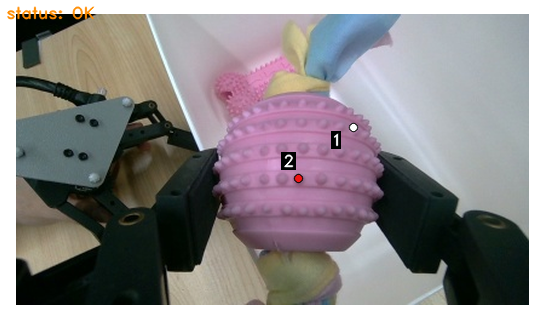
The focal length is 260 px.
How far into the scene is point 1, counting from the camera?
0.080 m
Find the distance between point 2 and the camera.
0.070 m
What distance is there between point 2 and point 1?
0.025 m
